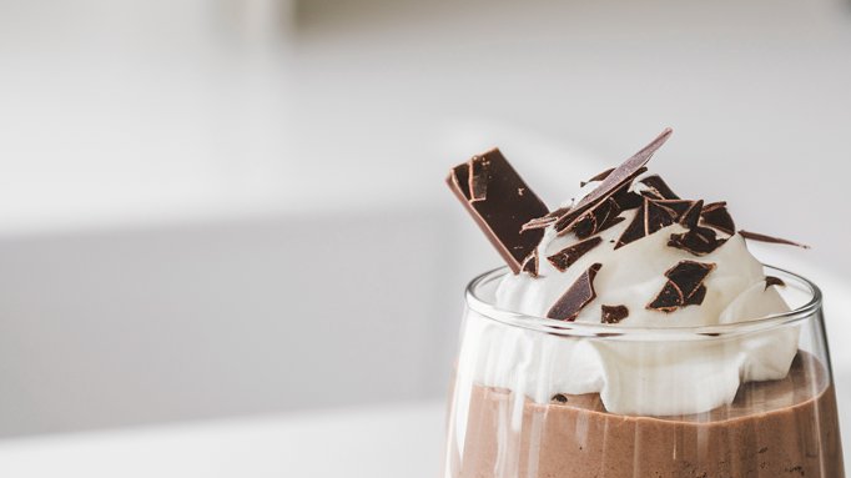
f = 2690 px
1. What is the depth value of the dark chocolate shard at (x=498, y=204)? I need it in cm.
55.3 cm.
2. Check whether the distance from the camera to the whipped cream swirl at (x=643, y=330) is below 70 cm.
Yes.
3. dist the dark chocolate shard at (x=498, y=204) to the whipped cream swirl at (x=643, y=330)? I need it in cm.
5.4 cm.
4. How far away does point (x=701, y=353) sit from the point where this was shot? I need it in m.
0.520 m.
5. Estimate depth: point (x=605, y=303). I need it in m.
0.524 m.
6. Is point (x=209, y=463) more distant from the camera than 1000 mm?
No.
